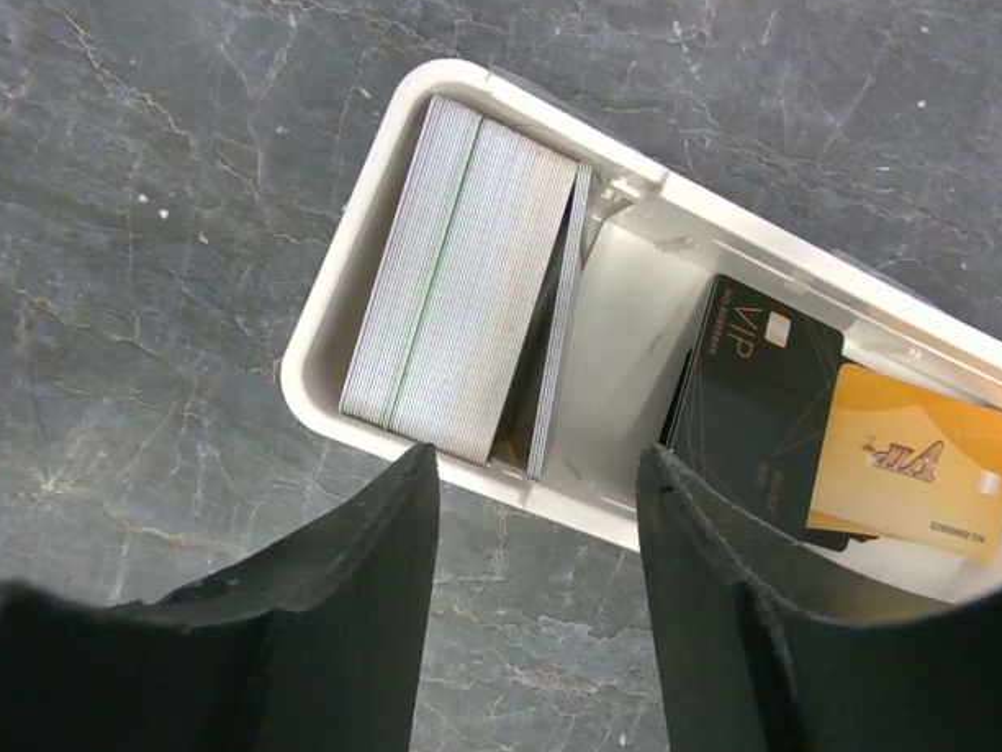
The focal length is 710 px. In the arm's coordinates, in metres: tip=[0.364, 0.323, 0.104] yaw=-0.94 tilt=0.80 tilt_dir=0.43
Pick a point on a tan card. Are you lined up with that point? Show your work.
Tan card: at (922, 461)
Where the gripper would land if lowered straight down: (506, 421)
Offset right in the image ≈ 0.159 m
Offset up in the image ≈ -0.027 m
Image right, in the arm's axes = (cos(yaw), sin(yaw)) = (cos(-0.94), sin(-0.94)) = (0.590, -0.808)
Image up, in the arm's axes = (-sin(yaw), cos(yaw)) = (0.808, 0.590)
Move = offset right * image right + offset up * image up = 0.159 * (0.590, -0.808) + (-0.027) * (0.808, 0.590) = (0.072, -0.144) m
Goal = tip + move = (0.364, 0.323) + (0.072, -0.144) = (0.436, 0.179) m
Length of the move = sqrt(0.072^2 + (-0.144)^2) = 0.161 m
Lined up (within 0.02 m)? 0.161 >= 0.02, so no
